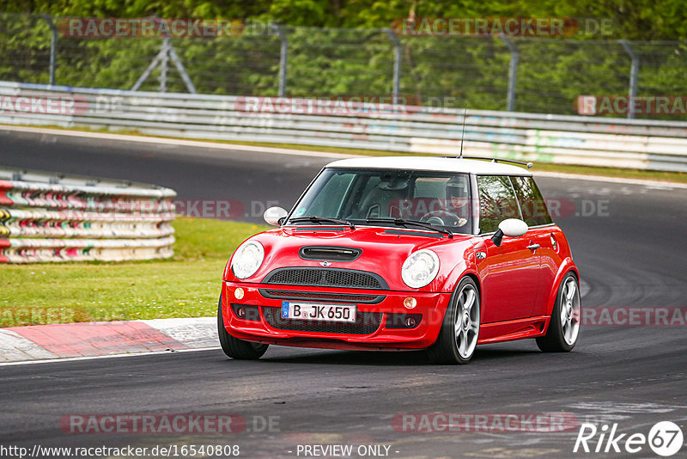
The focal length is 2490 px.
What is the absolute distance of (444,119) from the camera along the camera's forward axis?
56.4 metres

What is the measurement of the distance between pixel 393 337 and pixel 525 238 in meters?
3.36

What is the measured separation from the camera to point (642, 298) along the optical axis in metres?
29.1

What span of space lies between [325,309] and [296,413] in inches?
159

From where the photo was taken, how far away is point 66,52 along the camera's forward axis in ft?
214

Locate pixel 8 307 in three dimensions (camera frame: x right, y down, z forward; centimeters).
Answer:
(-305, 71, 2264)

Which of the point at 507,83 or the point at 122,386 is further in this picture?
the point at 507,83

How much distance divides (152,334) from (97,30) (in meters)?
56.2

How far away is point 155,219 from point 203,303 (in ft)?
36.1

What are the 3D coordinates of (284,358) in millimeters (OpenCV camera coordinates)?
(-457, 998, 19328)

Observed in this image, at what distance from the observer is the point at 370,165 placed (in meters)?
20.3

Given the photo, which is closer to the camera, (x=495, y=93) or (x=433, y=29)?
(x=495, y=93)

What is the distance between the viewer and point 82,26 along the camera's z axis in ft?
247

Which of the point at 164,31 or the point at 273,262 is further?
the point at 164,31

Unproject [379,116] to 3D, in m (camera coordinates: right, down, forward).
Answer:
(0.84, -2.60, 57.31)

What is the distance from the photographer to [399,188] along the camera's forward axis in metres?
19.9

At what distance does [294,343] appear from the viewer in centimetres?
1809

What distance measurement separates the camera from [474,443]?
40.1 feet

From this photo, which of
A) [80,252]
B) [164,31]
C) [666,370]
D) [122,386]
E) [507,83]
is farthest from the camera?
[164,31]

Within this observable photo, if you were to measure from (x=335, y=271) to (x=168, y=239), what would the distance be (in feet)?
64.4

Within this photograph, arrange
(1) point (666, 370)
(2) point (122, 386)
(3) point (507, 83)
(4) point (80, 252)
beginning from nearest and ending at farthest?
(2) point (122, 386)
(1) point (666, 370)
(4) point (80, 252)
(3) point (507, 83)

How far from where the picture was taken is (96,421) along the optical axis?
13.0 metres

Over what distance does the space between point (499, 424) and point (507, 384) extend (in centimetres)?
321
